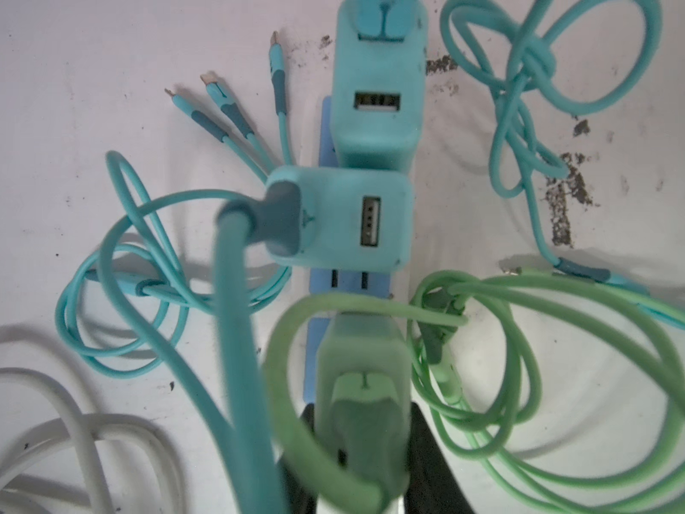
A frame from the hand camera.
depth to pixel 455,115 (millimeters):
140
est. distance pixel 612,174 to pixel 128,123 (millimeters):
244
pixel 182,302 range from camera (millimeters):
142
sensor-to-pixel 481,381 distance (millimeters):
138
